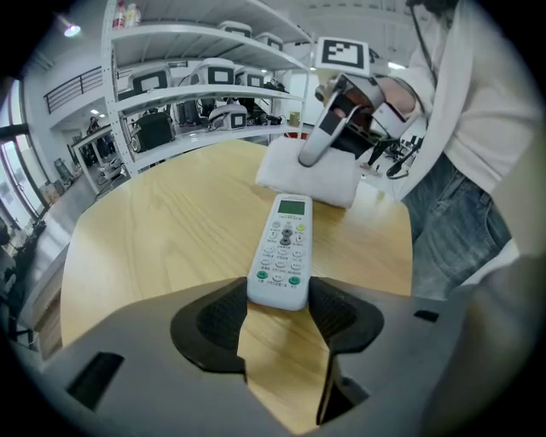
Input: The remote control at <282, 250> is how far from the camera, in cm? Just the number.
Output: 10.6
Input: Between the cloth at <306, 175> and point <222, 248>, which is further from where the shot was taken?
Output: cloth at <306, 175>
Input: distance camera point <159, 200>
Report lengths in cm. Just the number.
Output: 18.3
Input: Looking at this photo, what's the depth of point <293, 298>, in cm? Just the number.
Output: 8.2
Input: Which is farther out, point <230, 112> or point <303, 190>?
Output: point <230, 112>
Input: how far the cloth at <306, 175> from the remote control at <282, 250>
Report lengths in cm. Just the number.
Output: 12.0
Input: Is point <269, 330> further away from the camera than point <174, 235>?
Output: No
